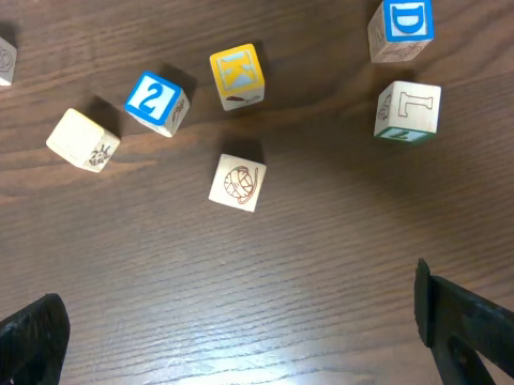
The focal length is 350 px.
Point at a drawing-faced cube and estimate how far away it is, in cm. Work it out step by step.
Location: (406, 119)
Opposite edges: (404, 140), (411, 83)
Size in the image = sqrt((411 - 404)**2 + (140 - 83)**2) = 57 px
Actual size ~ 3.7 cm
Depth = focal length * actual size / size in the image = 350 * 3.7 / 57 = 22.7 cm
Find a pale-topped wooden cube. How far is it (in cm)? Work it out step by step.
Location: (85, 144)
Opposite edges: (57, 126), (108, 159)
Size in the image = sqrt((108 - 57)**2 + (159 - 126)**2) = 61 px
Actual size ~ 3.9 cm
Depth = focal length * actual size / size in the image = 350 * 3.9 / 61 = 22.4 cm
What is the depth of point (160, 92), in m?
0.23
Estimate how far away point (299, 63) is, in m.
0.26
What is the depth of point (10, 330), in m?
0.07
